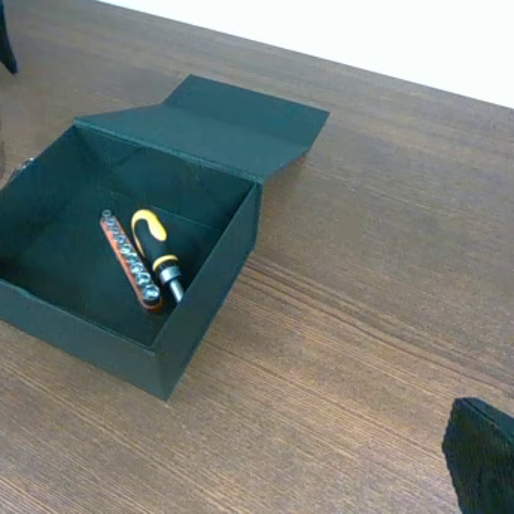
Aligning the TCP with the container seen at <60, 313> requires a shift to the left.
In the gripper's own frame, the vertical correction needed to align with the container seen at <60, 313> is 11.2 cm down.
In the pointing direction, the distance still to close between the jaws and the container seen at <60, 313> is 21.3 cm.
